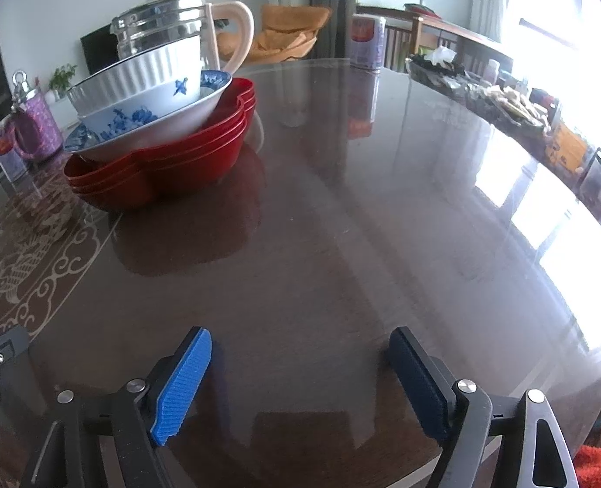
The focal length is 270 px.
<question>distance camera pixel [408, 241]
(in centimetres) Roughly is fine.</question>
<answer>16 centimeters</answer>
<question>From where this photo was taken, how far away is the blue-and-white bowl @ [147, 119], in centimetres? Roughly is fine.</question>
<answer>15 centimeters</answer>
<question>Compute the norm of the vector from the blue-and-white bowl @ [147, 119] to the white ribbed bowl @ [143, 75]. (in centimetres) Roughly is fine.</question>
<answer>3 centimeters</answer>
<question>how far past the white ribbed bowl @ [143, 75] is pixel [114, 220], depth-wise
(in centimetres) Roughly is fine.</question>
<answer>5 centimeters</answer>
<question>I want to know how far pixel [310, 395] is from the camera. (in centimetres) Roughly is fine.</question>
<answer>10 centimeters</answer>
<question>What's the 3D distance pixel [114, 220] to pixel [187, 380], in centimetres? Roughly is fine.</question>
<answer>16 centimeters</answer>
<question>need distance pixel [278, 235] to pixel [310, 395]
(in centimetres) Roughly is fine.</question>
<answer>9 centimeters</answer>
